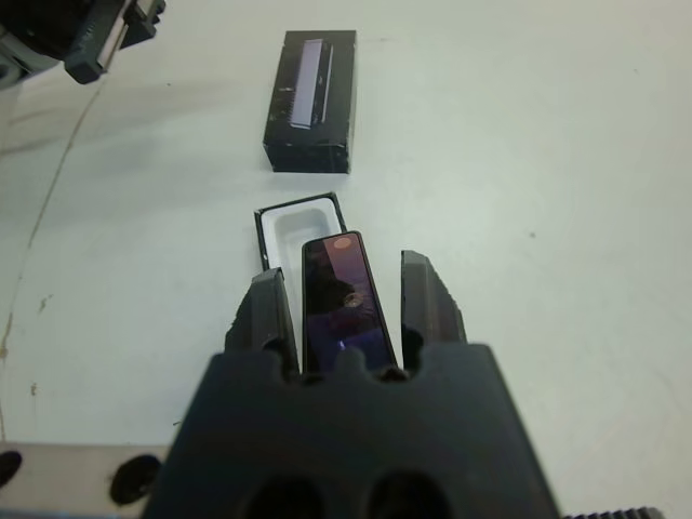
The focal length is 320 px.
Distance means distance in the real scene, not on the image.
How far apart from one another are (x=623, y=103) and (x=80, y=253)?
0.392 m

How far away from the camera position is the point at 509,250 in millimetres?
192

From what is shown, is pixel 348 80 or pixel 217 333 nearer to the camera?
pixel 217 333

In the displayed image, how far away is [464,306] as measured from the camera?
17.9 cm

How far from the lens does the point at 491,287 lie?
18.3cm

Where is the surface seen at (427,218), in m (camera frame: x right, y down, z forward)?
(0.044, -0.037, 0.201)

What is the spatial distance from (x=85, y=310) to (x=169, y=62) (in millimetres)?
212

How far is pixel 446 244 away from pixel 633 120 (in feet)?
0.586

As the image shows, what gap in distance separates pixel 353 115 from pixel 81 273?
0.198 metres

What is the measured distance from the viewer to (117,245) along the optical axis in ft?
0.653

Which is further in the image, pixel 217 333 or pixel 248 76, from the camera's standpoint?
pixel 248 76

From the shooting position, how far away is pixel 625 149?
219mm

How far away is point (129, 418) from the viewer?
0.530 ft

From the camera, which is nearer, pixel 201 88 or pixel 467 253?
pixel 467 253

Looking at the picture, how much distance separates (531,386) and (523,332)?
0.091ft

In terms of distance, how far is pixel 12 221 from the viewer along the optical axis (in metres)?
0.208

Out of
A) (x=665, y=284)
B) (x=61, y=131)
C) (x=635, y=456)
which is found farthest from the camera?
(x=61, y=131)

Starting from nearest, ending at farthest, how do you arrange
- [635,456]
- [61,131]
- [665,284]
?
1. [635,456]
2. [665,284]
3. [61,131]

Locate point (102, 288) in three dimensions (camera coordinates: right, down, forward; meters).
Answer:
(-0.151, 0.006, 0.189)

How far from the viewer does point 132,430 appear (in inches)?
6.26

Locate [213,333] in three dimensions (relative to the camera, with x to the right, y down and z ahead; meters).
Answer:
(-0.080, 0.031, 0.177)

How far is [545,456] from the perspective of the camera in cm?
15.0

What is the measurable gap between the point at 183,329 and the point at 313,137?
13.5 centimetres
